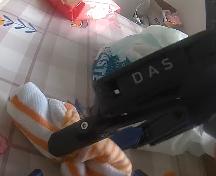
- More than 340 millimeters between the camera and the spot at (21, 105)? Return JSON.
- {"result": false}
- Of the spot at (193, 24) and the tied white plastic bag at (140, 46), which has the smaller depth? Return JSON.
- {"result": "tied white plastic bag at (140, 46)"}
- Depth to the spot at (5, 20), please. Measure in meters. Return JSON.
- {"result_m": 0.265}
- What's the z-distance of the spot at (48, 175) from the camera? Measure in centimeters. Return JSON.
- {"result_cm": 15.3}
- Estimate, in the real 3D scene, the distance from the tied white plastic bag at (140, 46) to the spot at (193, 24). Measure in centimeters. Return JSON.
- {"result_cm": 170.7}
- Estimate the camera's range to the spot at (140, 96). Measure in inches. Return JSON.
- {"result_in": 3.4}
